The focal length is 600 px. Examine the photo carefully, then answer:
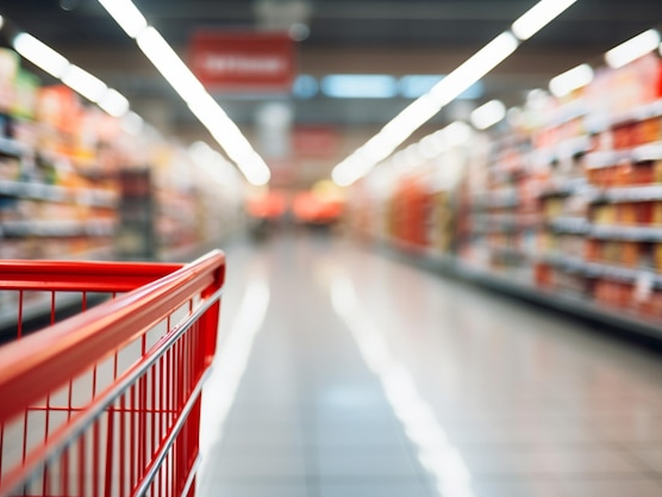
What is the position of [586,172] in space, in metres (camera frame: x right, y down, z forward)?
(2.61, -0.78, 6.21)

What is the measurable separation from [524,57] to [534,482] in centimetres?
1061

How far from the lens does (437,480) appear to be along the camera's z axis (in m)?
2.61

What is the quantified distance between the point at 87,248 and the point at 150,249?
2.36 meters

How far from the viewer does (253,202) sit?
40.0 metres

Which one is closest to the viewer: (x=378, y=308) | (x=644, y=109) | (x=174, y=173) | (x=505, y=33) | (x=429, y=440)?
(x=429, y=440)

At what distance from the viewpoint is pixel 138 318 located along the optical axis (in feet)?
3.66

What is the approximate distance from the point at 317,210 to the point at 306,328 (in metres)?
38.3

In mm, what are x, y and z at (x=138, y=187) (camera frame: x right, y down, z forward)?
(-3127, -987, 9701)

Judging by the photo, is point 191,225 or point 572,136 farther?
point 191,225

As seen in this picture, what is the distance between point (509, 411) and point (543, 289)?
3861 millimetres

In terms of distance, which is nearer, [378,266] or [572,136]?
[572,136]

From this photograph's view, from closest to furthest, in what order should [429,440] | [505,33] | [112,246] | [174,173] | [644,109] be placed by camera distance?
[429,440] → [644,109] → [505,33] → [112,246] → [174,173]

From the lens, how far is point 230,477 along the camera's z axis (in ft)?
8.62

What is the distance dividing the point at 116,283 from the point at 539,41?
452 inches

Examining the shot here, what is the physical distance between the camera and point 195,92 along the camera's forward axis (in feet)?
30.2

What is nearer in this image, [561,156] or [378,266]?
[561,156]

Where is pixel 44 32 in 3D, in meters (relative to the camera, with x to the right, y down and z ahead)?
(-5.21, -3.92, 10.82)

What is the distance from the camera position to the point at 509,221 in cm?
873

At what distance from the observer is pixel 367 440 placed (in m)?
3.06

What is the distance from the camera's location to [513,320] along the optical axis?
6.72 meters

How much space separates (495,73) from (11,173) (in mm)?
9178

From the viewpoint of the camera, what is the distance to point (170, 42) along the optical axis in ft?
37.5
